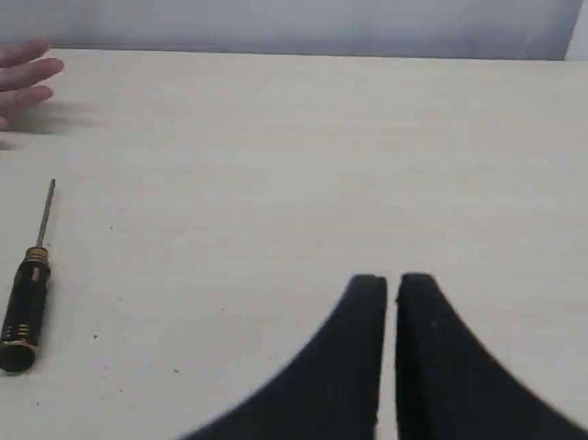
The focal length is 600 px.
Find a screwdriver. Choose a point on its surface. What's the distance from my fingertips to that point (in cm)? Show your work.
Where the fingertips would meet: pixel (393, 317), depth ~ 12.1 cm
Screwdriver: pixel (24, 308), depth ~ 32.4 cm
Ahead = object depth - fingertip depth = 32.4 - 12.1 = 20.3 cm
Right of the fingertips ~ -19.3 cm
Down from the fingertips ~ 3.9 cm
Distance = sqrt(ahead**2 + right**2 + down**2) = sqrt(20.3**2 + (-19.3)**2 + 3.9**2) = 28.3 cm
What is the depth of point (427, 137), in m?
0.534
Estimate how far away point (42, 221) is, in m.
0.402
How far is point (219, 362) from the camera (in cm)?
31.9
